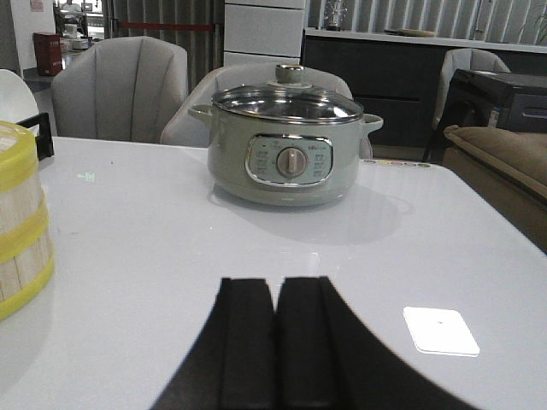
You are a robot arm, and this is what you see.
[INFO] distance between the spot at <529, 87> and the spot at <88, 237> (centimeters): 174.9
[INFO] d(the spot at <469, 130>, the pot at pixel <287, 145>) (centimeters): 126.4
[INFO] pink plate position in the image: not in this picture
